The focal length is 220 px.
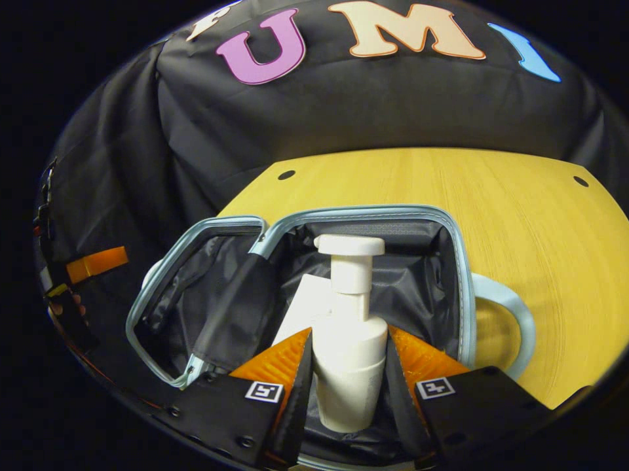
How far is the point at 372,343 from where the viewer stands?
0.091 meters

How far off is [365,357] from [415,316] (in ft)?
0.431

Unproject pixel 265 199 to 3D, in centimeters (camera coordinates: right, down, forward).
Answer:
(-12.6, -10.4, 51.6)

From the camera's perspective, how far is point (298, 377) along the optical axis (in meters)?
0.078

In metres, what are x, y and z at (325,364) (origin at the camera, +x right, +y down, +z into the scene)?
(0.003, 0.080, 0.095)

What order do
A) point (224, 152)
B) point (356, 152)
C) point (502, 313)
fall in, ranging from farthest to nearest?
point (224, 152) > point (356, 152) > point (502, 313)

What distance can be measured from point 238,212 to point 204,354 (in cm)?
40.4

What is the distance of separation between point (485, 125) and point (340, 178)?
0.462 metres

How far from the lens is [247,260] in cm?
25.6

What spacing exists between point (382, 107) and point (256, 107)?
381 millimetres

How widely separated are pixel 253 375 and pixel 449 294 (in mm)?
174

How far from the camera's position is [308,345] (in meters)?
0.110

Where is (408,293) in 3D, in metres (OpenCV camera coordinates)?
(0.105, 0.075, 0.212)

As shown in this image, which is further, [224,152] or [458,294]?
[224,152]

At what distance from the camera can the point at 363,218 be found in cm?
24.7

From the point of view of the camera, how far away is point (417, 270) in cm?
22.6

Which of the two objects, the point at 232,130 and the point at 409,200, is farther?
the point at 232,130

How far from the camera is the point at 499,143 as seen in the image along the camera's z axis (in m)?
0.369

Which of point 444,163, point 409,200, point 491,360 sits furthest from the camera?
point 444,163

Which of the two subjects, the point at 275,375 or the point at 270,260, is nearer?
the point at 275,375

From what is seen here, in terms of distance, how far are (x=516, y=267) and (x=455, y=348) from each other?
7.21 inches

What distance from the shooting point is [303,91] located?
1.497ft

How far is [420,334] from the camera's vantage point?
0.169 m
